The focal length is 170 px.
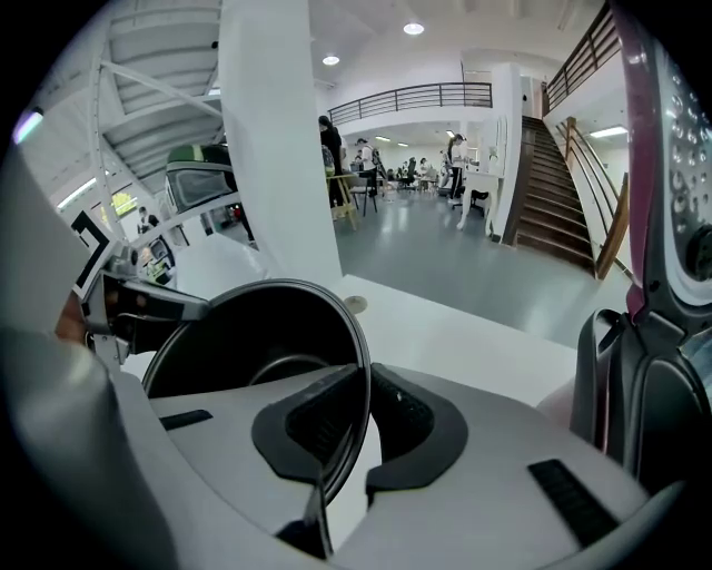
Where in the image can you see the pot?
(245, 334)

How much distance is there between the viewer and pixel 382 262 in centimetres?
168.8

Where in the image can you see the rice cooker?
[644,380]

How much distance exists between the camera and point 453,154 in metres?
2.842

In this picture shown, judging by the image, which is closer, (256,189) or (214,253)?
(256,189)

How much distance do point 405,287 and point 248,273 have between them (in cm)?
112.4

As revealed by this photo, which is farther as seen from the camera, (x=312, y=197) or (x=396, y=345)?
(x=312, y=197)

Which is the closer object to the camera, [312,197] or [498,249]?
[312,197]

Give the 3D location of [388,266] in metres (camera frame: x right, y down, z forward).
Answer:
(0.239, -0.160, 1.617)

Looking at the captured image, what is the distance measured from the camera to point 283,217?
0.492m

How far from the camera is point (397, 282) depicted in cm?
142.4

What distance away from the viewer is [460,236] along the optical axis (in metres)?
1.952

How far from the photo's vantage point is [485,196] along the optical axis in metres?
2.383

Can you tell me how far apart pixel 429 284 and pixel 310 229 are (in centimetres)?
108.2

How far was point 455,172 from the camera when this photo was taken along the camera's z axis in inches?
118.12

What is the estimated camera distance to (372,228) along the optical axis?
7.905ft

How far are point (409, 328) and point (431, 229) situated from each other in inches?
87.47

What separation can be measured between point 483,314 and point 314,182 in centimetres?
128.1

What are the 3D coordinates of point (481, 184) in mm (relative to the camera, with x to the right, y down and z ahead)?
(1424, -1205, 1626)
